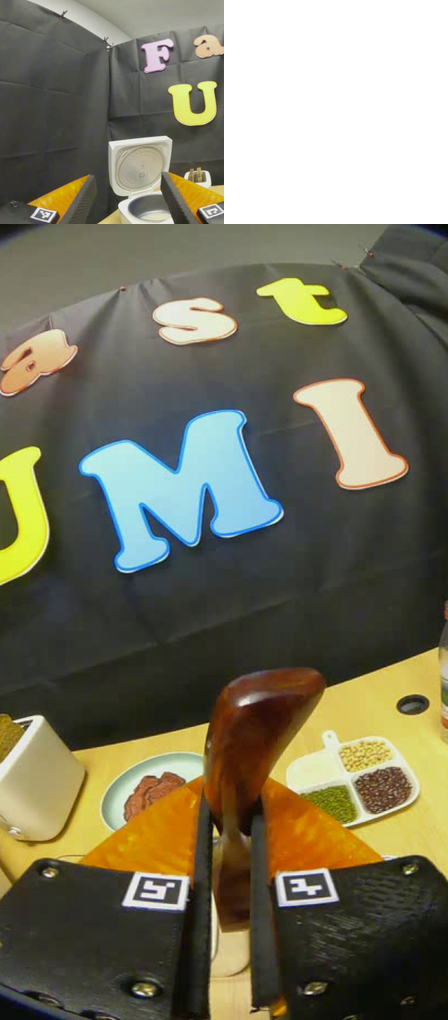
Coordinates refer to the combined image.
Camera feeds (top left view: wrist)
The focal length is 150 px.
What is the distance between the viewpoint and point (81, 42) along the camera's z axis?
1.19 metres

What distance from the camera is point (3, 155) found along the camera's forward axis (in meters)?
0.57

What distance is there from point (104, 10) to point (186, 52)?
7.577 feet

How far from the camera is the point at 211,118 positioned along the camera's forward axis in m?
0.80

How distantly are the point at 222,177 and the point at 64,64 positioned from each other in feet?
4.68

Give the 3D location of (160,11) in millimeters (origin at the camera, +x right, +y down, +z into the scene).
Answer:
(854, -2160, 2000)

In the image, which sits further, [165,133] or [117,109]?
[117,109]

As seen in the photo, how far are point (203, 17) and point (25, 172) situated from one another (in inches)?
132.60

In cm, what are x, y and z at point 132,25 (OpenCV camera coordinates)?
(39.3, -215.4, 262.4)

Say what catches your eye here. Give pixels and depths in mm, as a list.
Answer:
- open rice cooker (146, 215): 458 mm

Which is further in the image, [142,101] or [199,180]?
[142,101]

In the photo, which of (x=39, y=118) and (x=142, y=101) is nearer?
(x=39, y=118)

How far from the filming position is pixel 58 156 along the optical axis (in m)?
0.84

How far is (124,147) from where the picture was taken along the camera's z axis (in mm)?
486

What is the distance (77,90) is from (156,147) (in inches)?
30.75

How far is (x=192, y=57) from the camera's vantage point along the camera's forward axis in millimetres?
962

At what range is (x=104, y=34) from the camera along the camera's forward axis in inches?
94.71

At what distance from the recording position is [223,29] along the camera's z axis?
31.49 inches
